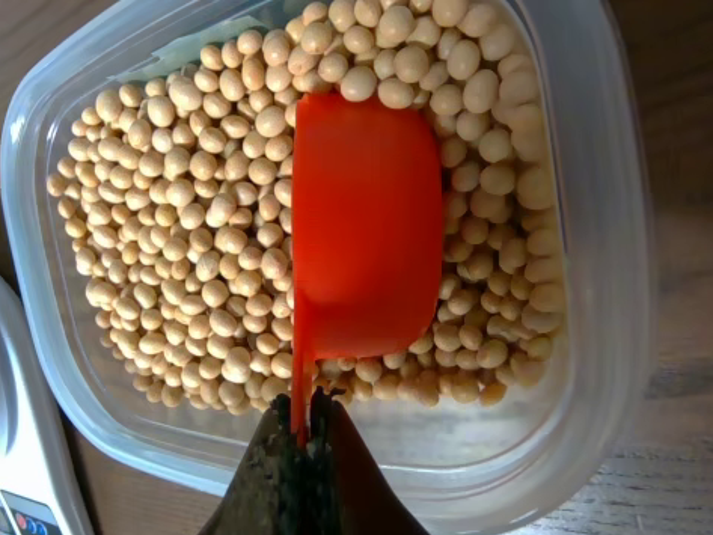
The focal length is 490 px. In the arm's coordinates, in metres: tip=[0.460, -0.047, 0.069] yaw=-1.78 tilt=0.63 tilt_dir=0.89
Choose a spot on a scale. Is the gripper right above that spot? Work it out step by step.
Scale: pixel (11, 466)
Going straight down, the gripper lands at: (371, 384)
Error right in the image ≈ -0.259 m
Error up in the image ≈ -0.125 m
Image right, in the arm's axes = (cos(yaw), sin(yaw)) = (cos(-1.78), sin(-1.78)) = (-0.208, -0.978)
Image up, in the arm's axes = (-sin(yaw), cos(yaw)) = (0.978, -0.208)
Move = error right * image right + error up * image up = -0.259 * (-0.208, -0.978) + (-0.125) * (0.978, -0.208) = (-0.068, 0.279) m
Target = tip + move = (0.460, -0.047) + (-0.068, 0.279) = (0.392, 0.232) m
Distance to move = sqrt((-0.068)^2 + 0.279^2) = 0.287 m
Lined up (within 0.02 m)? 0.287 >= 0.02, so no
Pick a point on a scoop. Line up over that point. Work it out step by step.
Scoop: pixel (365, 196)
Going straight down, the gripper lands at: (371, 384)
Error right in the image ≈ 0.006 m
Error up in the image ≈ 0.048 m
Image right, in the arm's axes = (cos(yaw), sin(yaw)) = (cos(-1.78), sin(-1.78)) = (-0.208, -0.978)
Image up, in the arm's axes = (-sin(yaw), cos(yaw)) = (0.978, -0.208)
Move = error right * image right + error up * image up = 0.006 * (-0.208, -0.978) + 0.048 * (0.978, -0.208) = (0.046, -0.016) m
Target = tip + move = (0.460, -0.047) + (0.046, -0.016) = (0.506, -0.063) m
Distance to move = sqrt(0.046^2 + (-0.016)^2) = 0.049 m
Already lined up (within 0.02 m)? 0.049 >= 0.02, so no
